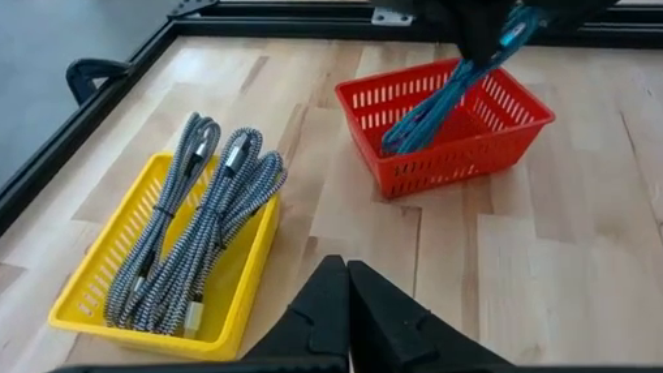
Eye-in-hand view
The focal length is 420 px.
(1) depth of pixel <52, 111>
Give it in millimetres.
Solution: About 2210 mm.
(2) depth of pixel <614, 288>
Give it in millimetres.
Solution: About 306 mm.
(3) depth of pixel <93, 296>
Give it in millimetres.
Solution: About 271 mm.
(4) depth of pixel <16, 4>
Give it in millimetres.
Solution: About 3229 mm.
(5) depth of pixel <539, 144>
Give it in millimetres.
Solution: About 420 mm.
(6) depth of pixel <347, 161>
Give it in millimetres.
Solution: About 418 mm.
